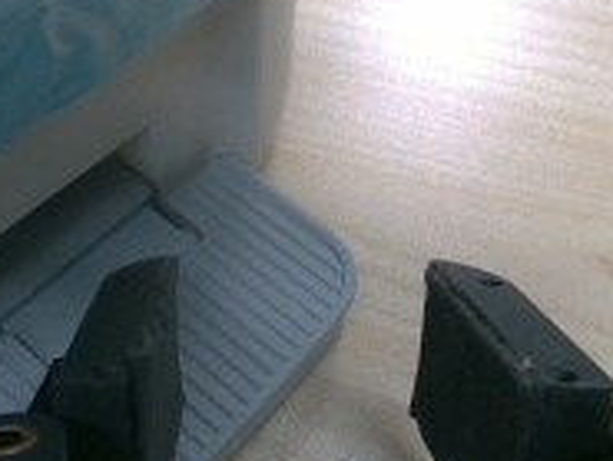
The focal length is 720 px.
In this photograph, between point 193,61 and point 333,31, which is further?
point 333,31

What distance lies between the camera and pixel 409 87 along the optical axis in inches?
6.79

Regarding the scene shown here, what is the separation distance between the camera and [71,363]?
6.9cm

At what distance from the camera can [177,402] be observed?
0.090 m

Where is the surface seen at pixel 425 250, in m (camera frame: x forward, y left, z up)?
(0.143, -0.023, -0.004)

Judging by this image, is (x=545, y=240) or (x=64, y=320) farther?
(x=545, y=240)

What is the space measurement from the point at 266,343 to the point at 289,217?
0.021 m

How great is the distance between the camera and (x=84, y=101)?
9.9cm

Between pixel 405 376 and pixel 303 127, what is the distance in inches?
2.48

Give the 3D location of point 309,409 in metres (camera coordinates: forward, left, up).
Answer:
(0.121, 0.000, -0.030)

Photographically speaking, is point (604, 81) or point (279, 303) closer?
point (279, 303)

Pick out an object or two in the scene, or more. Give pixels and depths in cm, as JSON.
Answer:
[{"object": "ribbed grey pedal", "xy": [246, 306], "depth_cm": 10.5}]

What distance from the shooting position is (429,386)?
0.305ft

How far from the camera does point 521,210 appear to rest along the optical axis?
151 mm

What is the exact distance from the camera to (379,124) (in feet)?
0.539

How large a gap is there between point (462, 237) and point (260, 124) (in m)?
0.046

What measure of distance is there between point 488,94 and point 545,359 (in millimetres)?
109

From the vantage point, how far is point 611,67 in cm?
18.0
